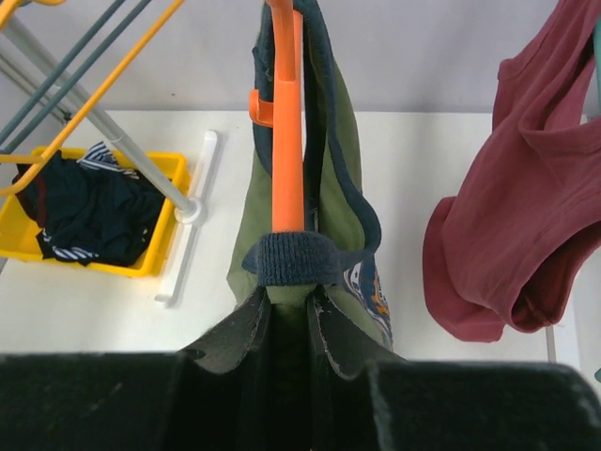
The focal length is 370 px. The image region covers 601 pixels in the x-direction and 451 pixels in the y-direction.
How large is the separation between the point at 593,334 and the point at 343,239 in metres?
0.554

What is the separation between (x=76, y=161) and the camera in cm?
74.2

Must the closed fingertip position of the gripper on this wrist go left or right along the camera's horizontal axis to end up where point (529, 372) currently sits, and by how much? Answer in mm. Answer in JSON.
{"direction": "right", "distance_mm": 24}

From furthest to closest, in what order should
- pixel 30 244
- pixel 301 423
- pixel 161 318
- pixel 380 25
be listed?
pixel 30 244
pixel 161 318
pixel 380 25
pixel 301 423

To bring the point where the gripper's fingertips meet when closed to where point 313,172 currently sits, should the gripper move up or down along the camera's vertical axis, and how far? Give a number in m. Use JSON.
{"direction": "up", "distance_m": 0.046}

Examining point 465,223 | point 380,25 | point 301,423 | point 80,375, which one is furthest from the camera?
point 380,25

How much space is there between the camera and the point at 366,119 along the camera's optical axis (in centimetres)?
74.1

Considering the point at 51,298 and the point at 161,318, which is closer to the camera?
the point at 161,318

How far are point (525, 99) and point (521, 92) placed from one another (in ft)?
0.121

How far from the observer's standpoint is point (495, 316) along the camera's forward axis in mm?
486

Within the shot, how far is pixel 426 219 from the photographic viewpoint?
0.636 meters

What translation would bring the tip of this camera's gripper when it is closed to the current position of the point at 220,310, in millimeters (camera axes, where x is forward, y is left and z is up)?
(487, 135, -121)

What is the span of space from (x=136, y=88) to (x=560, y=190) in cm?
82.7

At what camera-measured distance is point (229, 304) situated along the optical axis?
25.09 inches

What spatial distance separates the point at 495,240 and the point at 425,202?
0.857 feet

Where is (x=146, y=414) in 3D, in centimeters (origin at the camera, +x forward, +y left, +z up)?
(3.0, 1.3, -1.6)

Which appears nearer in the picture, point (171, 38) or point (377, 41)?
point (377, 41)

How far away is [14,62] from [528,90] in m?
0.972

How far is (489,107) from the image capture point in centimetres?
69.6

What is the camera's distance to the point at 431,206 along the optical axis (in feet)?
2.112

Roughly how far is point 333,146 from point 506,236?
266 mm

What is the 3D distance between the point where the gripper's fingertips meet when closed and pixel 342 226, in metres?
0.037

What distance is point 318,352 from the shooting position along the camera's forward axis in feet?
0.246

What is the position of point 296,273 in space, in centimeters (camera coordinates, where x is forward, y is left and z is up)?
(11.0, 0.1, -1.3)

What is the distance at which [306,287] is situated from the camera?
0.366 feet

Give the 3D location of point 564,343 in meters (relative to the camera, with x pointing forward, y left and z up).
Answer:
(0.509, -0.370, -0.161)

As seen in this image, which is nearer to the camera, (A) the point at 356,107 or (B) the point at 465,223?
(B) the point at 465,223
